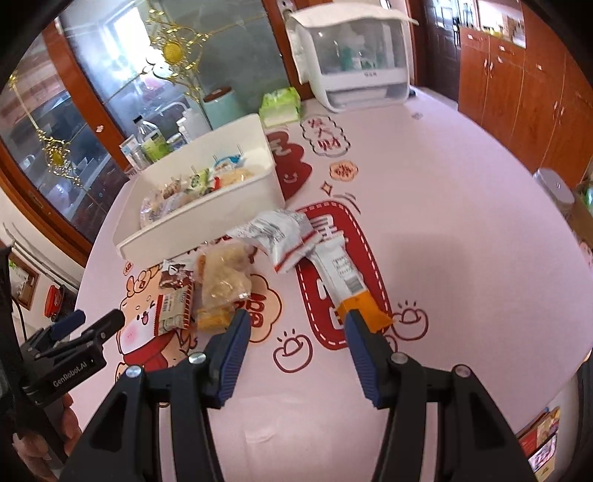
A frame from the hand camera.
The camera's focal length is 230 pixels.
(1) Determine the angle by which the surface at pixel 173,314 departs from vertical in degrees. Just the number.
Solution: 79
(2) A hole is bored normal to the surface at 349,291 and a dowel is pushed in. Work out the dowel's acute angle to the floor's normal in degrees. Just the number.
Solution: 4
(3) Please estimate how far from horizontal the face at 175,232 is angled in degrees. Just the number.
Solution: 86
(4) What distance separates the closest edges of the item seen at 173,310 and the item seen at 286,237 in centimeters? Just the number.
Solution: 9
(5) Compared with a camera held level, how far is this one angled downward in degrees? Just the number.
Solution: 52
